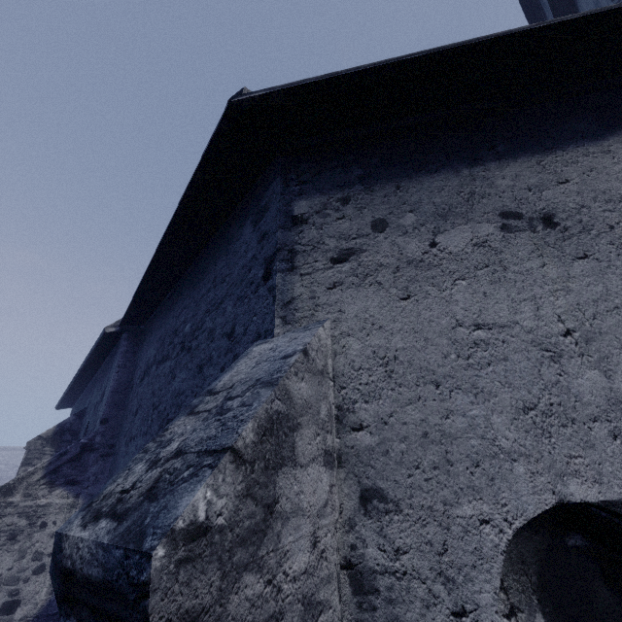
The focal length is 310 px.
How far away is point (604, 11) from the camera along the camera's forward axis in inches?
88.5

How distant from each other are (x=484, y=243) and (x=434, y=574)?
2.17 meters

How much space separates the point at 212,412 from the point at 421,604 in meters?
1.45

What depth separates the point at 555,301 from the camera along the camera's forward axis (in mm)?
2102

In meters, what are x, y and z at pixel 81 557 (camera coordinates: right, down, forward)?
(-0.80, 0.86, 1.08)

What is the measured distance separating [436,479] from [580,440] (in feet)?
2.71

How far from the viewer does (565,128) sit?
8.91 feet

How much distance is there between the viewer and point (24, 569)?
507 cm

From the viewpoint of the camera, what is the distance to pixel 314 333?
207 cm

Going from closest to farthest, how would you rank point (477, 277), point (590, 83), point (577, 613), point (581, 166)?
point (577, 613), point (477, 277), point (581, 166), point (590, 83)

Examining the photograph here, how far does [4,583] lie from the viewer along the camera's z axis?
488 centimetres

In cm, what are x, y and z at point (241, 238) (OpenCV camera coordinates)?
(-82, -85, 365)

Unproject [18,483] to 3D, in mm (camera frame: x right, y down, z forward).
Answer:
(-5033, 2973, 5359)

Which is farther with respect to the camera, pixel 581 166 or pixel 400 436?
pixel 581 166

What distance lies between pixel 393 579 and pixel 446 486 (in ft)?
1.84

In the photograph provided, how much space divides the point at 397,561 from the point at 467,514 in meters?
0.46

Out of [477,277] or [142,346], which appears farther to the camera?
[142,346]

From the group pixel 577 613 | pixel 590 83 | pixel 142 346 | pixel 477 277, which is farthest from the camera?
pixel 142 346

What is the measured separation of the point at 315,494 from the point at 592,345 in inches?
75.3

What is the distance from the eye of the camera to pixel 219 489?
1125mm

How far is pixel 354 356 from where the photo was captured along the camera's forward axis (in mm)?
2230

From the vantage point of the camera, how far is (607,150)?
8.30 feet

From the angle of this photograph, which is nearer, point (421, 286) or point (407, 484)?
point (407, 484)
